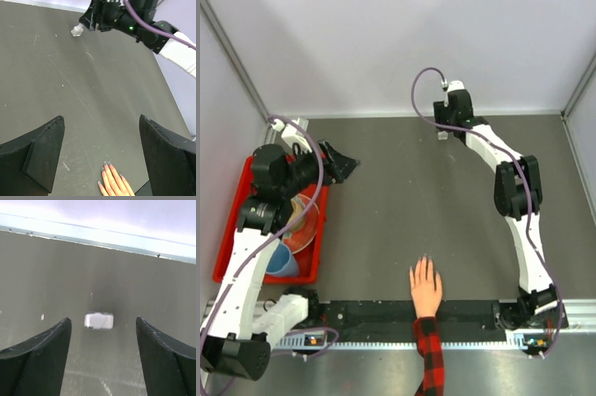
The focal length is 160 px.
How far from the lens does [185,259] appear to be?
228 millimetres

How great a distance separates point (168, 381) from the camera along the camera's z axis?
70 mm

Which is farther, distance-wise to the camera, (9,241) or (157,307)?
(9,241)

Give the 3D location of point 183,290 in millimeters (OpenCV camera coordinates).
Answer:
(123, -11, 222)

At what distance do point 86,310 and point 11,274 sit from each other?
0.398 feet

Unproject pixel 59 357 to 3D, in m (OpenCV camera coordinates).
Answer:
(-0.027, 0.042, 0.114)

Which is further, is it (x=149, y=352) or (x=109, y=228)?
(x=109, y=228)

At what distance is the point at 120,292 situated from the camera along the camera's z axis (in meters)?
0.23

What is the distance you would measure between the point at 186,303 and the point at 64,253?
0.624ft

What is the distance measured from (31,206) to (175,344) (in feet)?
0.84

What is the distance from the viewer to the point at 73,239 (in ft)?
0.79

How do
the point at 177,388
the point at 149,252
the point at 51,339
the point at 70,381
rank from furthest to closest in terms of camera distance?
1. the point at 149,252
2. the point at 70,381
3. the point at 51,339
4. the point at 177,388

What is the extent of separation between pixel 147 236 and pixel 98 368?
0.659 feet

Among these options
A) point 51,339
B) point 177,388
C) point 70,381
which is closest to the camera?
point 177,388

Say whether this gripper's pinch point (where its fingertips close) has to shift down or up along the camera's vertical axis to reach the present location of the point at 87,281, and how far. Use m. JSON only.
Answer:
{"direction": "up", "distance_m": 0.044}

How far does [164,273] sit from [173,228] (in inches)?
2.44

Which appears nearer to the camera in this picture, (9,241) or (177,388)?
(177,388)

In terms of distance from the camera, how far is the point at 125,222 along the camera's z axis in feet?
0.73

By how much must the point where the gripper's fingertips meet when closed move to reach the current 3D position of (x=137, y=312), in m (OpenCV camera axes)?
(0.050, -0.002, 0.072)

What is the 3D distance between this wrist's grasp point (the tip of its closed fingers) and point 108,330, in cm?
7.5

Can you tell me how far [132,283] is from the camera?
22.7 centimetres

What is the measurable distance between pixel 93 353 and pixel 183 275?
0.17 metres

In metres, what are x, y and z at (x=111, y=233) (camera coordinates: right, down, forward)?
(0.019, -0.095, 0.237)

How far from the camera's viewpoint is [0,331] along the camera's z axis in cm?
22.6

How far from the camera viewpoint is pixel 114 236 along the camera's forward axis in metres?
0.24

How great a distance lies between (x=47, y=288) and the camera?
0.23 meters

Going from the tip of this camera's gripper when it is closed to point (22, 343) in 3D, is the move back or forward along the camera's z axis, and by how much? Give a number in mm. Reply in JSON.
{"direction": "back", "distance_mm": 58}
